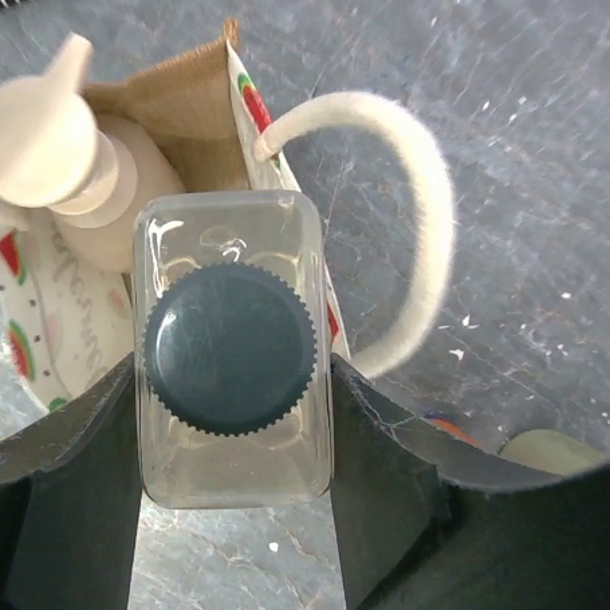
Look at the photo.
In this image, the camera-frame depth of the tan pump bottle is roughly 0.189m.
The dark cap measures 0.038m across.
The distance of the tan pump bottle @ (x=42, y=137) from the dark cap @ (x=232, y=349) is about 0.126m.
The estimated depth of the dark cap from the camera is 0.114m.
